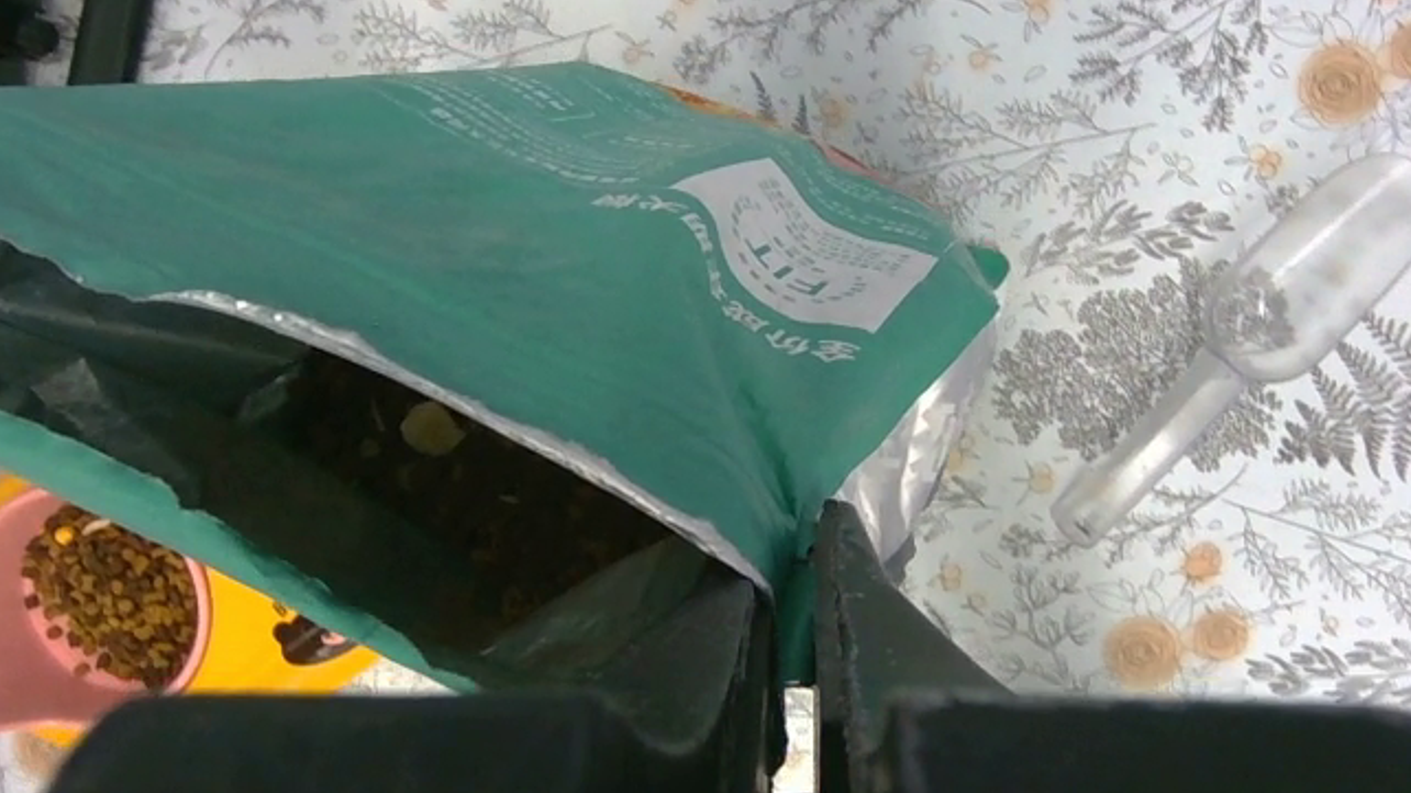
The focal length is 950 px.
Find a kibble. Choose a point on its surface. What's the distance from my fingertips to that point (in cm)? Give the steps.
Where the fingertips would meet: at (795, 523), depth ≈ 14.9 cm
Kibble: at (115, 592), depth ≈ 49.0 cm
Forward = object depth - fingertip depth = 49.0 - 14.9 = 34.1 cm
Right of the fingertips ≈ -35.6 cm
Down from the fingertips ≈ 7.8 cm
Total distance = √(forward² + right² + down²) = √(34.1² + (-35.6)² + 7.8²) = 49.9 cm
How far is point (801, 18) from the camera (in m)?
0.48
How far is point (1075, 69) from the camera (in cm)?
47.8
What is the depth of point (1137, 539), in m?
0.49
